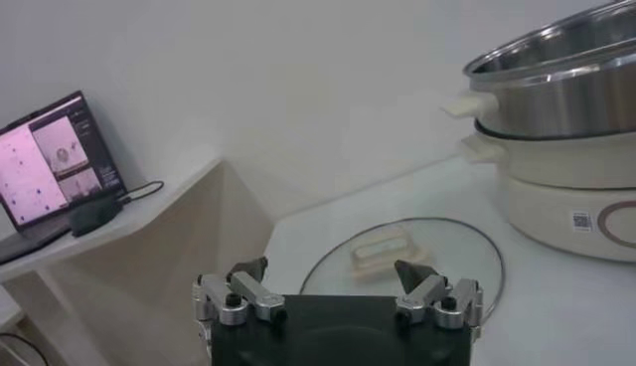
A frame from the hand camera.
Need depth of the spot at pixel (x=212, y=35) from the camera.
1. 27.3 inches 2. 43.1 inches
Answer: 1.
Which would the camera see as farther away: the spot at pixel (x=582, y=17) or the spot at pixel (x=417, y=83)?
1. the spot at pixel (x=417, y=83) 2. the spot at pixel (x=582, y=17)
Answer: 1.
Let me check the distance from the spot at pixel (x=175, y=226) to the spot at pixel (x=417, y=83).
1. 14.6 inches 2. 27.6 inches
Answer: 2.
